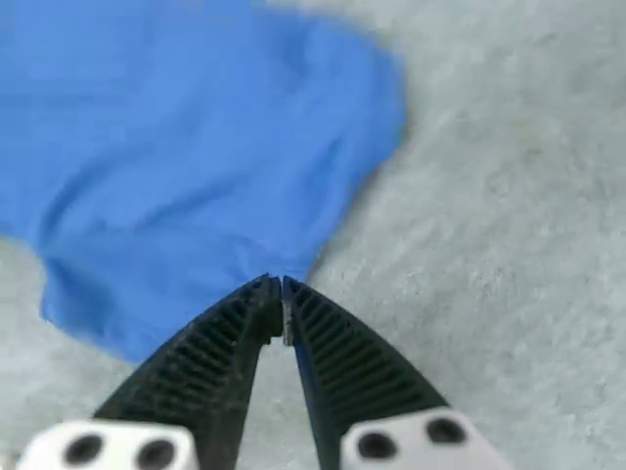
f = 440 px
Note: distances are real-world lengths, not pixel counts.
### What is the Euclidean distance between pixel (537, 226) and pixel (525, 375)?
9.9 cm

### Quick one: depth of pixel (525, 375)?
28.4 cm

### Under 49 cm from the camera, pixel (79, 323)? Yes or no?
yes

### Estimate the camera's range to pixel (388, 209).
24.3 cm

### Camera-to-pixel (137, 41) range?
20.7 cm

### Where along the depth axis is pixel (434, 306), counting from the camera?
26.3 cm

